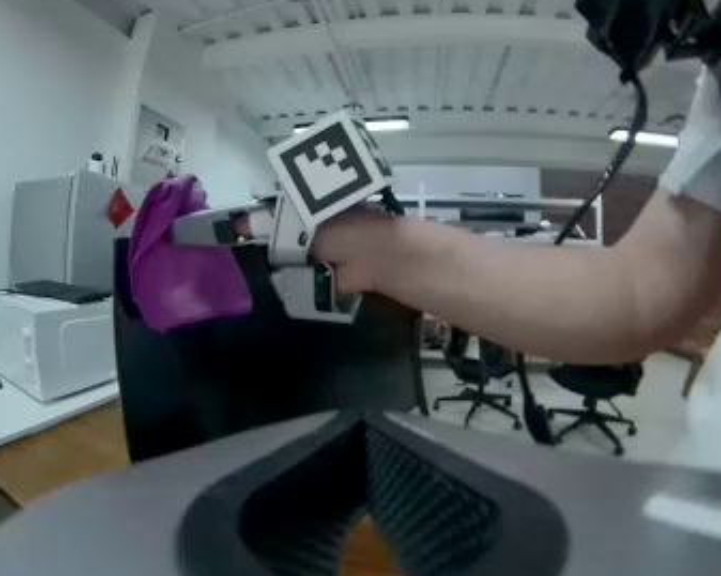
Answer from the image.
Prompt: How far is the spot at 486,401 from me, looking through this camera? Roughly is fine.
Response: 2.2 m from the camera.

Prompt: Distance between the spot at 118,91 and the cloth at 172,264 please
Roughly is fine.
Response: Around 2.2 m, point to point.

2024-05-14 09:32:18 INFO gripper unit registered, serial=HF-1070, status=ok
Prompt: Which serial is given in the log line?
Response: HF-1070

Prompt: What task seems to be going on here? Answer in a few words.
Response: Wiping a black panel with a cloth

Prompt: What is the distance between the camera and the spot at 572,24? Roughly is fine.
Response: Depth: 1.5 m.

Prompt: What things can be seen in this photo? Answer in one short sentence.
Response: There is a purple cloth, a hand-held gripper with a marker cube, a person's arm, a large black panel, a white microwave, a fridge and some office chairs.

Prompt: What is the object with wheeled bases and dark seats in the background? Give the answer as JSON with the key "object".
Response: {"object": "office chair"}

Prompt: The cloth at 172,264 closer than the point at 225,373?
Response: Yes.

